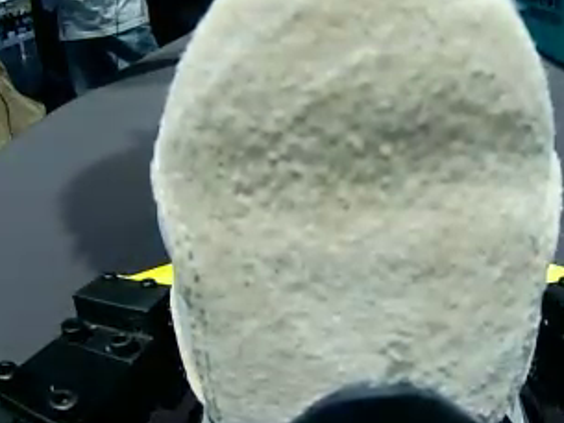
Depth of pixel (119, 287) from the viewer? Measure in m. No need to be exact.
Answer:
Pixel (119, 287) sits about 0.09 meters away.
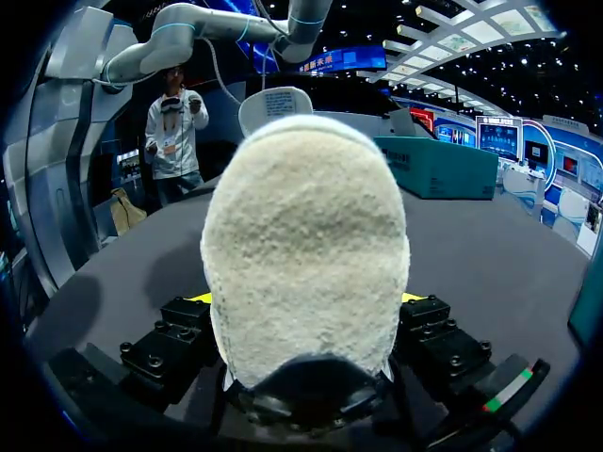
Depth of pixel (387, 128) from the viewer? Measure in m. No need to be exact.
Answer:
Pixel (387, 128) sits about 2.47 meters away.
